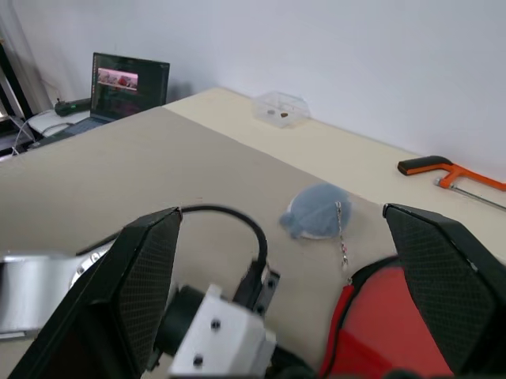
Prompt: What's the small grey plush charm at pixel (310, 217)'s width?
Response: 9.6 cm

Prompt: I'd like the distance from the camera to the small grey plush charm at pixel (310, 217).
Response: 46.2 cm

